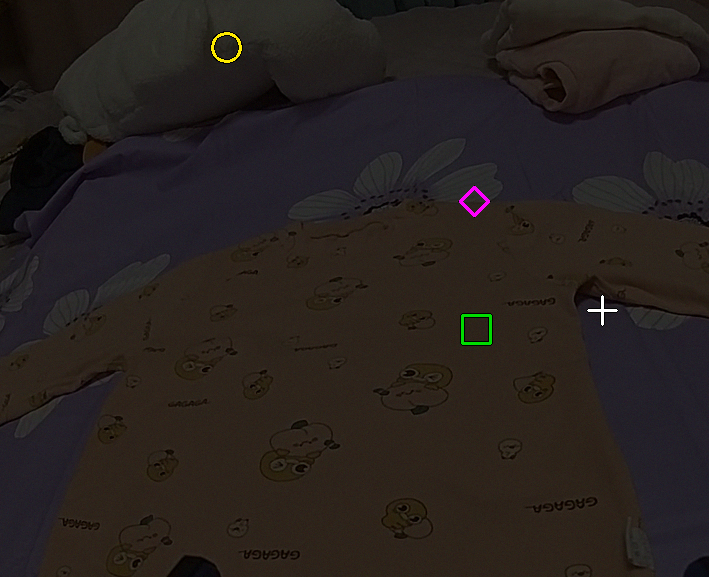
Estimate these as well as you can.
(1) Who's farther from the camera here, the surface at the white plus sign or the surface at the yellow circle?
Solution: Looks like the surface at the yellow circle.
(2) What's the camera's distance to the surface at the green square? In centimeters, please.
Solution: It's roughly 35.6 centimeters from the lens.
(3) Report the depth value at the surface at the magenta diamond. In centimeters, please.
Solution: 51.5 centimeters or so.
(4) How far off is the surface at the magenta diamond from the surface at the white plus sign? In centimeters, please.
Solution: 20.3 centimeters
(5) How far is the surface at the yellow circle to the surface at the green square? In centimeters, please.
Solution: That's roughly 50.6 centimeters.
